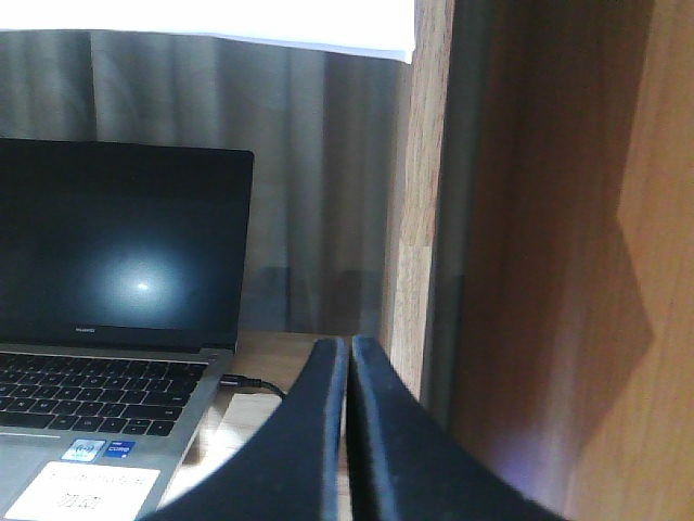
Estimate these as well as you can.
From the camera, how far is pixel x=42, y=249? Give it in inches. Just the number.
22.3
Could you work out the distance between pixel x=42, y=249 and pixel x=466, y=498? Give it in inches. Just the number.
23.7
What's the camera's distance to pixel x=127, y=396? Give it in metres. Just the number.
0.451
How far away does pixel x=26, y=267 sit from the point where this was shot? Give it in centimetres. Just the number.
56.4
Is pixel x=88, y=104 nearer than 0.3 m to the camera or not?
No
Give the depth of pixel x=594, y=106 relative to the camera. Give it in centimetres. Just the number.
40.7
